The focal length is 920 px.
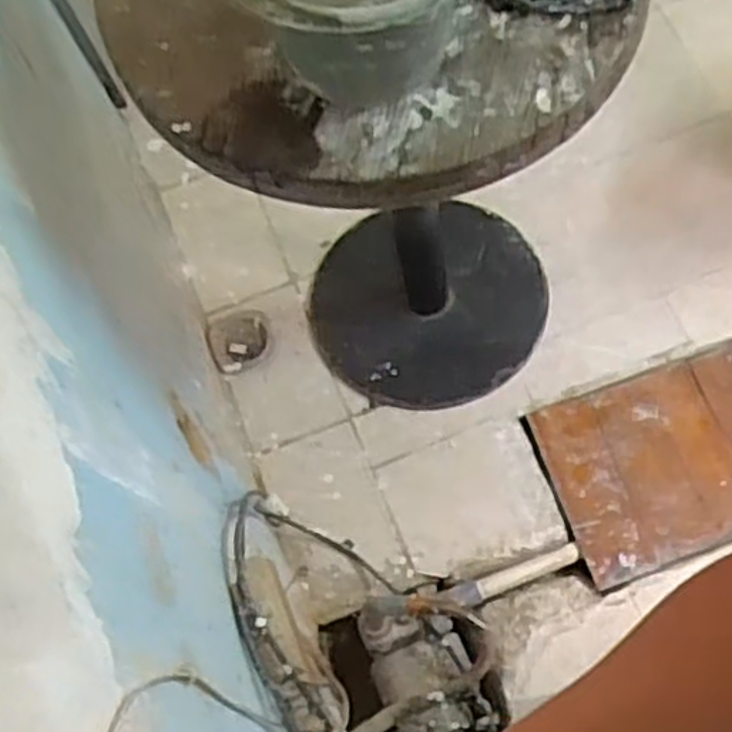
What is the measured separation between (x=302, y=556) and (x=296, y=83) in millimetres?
803

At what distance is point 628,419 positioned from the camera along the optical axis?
59.74 inches

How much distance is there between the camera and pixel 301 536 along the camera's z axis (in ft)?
4.930

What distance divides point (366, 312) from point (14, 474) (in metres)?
1.079

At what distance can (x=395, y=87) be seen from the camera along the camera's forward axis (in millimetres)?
912

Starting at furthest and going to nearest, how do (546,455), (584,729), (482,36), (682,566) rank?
(546,455) > (682,566) > (482,36) > (584,729)

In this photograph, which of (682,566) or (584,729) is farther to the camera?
(682,566)

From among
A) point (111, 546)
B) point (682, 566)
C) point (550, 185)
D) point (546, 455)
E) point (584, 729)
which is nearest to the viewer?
point (584, 729)

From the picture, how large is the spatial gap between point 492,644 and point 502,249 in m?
0.701

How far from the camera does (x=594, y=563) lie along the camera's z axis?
1425 mm

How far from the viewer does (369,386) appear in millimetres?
1612

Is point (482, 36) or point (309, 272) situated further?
point (309, 272)

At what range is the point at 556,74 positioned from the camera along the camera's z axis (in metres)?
0.920

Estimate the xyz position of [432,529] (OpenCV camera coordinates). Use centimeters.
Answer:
(11.0, 26.9, 148.8)

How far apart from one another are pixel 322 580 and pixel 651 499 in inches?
21.84

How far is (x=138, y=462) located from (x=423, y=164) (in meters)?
0.398

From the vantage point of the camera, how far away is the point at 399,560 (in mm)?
1470

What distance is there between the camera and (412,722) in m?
1.350

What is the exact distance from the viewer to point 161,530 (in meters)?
0.893

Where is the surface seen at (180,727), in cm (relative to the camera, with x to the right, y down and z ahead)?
(-14.4, 28.2, 71.5)

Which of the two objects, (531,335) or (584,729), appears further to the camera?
(531,335)

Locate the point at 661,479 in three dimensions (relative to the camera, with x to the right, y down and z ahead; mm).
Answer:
(489, 187, 1462)

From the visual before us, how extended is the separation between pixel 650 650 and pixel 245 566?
770mm
